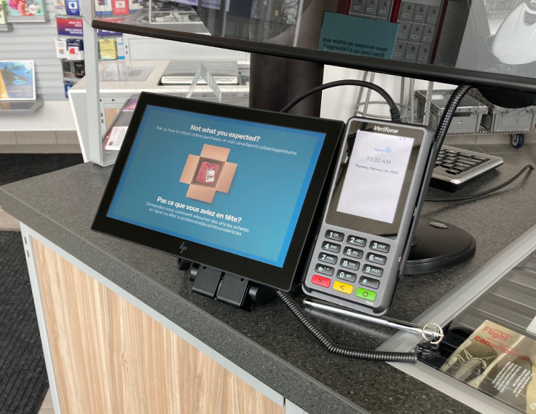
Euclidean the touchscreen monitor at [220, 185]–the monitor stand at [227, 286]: 0.114 m
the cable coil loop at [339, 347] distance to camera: 0.736 m
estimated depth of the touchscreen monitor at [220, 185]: 0.815 m
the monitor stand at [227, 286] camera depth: 0.799 m
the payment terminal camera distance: 0.758 m
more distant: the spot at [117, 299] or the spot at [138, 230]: the spot at [117, 299]
